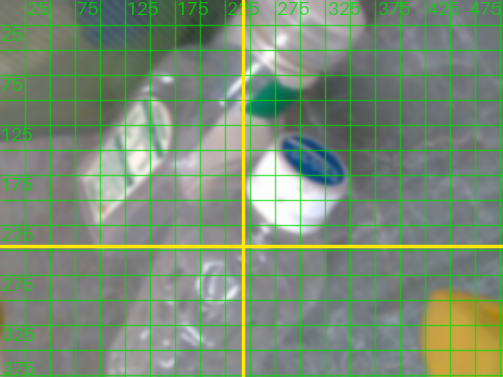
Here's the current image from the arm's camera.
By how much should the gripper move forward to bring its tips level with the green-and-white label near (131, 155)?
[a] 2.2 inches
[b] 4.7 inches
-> [b]
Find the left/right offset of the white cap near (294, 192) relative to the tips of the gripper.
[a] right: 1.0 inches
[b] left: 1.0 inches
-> [a]
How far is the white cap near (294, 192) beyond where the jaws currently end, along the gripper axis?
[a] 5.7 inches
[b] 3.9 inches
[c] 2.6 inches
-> [c]
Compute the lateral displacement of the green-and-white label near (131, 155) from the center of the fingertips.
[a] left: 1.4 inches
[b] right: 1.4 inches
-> [a]
